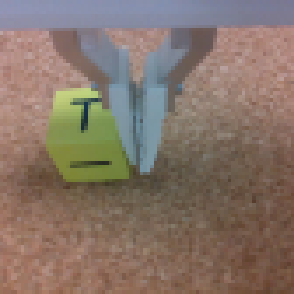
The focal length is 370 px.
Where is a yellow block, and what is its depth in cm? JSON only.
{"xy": [82, 141], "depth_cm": 17.4}
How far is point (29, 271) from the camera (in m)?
0.166
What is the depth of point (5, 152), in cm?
20.6
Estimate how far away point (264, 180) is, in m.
0.192
